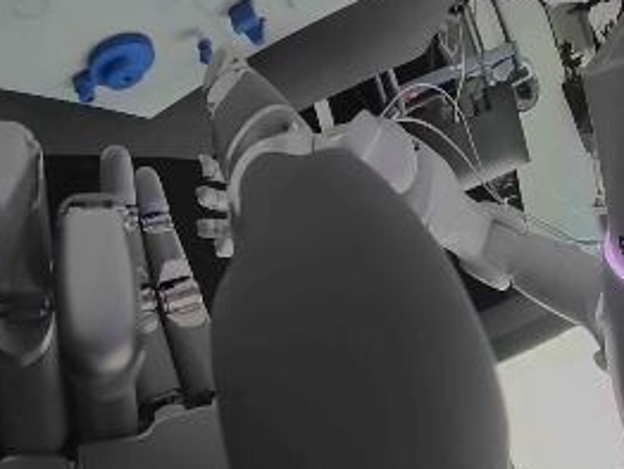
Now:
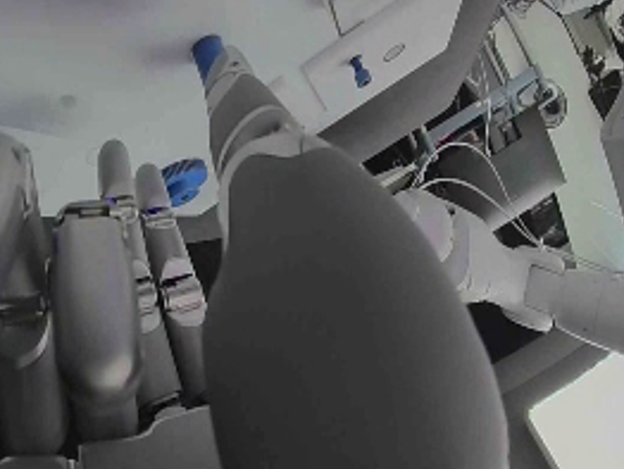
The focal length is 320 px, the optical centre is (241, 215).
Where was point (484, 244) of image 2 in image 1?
[447, 188]
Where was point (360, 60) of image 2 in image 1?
out of view
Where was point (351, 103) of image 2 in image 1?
[320, 8]
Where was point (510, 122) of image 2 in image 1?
[482, 92]
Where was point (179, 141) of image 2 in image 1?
[121, 1]
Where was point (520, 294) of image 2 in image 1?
[479, 247]
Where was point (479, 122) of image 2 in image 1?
[451, 86]
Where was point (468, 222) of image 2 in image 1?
[433, 162]
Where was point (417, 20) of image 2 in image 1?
out of view
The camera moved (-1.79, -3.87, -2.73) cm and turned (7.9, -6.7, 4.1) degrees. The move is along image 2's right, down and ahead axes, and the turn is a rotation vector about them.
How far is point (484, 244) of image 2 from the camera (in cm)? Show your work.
Same point in image 1: (447, 188)
Lens distortion: too large to triangulate
Estimated depth ≈ 42.9 cm
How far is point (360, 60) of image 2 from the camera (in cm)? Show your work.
Same point in image 1: out of view, so can't triangulate
Estimated depth ≈ 24.8 cm
